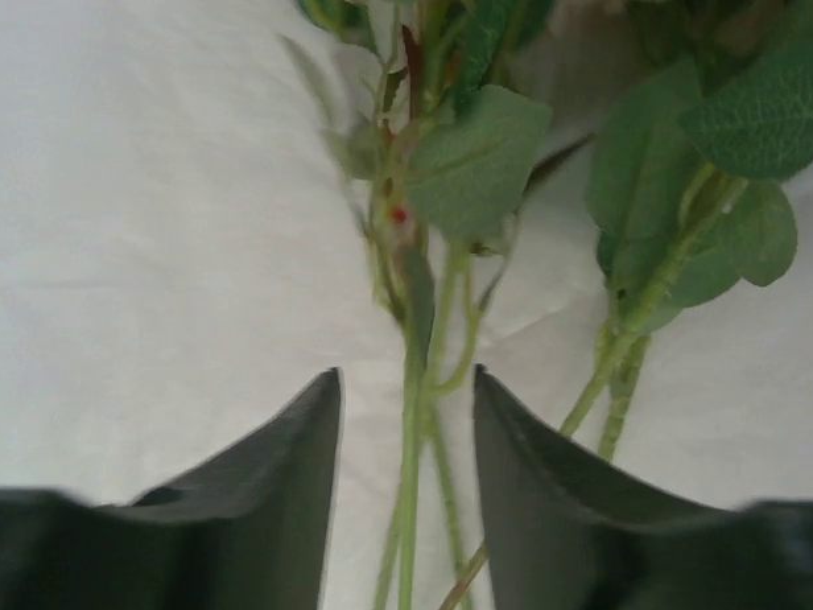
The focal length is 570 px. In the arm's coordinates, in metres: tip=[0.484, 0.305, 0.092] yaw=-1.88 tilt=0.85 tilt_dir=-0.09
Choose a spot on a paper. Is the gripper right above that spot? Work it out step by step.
Paper: pixel (110, 284)
Going straight down, the gripper lands at: (453, 348)
Offset right in the picture ≈ -0.157 m
Offset up in the picture ≈ 0.024 m
Picture right, in the arm's axes = (cos(yaw), sin(yaw)) = (cos(-1.88), sin(-1.88)) = (-0.304, -0.953)
Picture up, in the arm's axes = (-sin(yaw), cos(yaw)) = (0.953, -0.304)
Move = offset right × picture right + offset up × picture up = -0.157 × (-0.304, -0.953) + 0.024 × (0.953, -0.304) = (0.071, 0.142) m
Target = tip + move = (0.484, 0.305) + (0.071, 0.142) = (0.555, 0.447) m
Length of the move = √(0.071² + 0.142²) = 0.159 m
Lined up (within 0.02 m)? 0.159 ≥ 0.02, so no
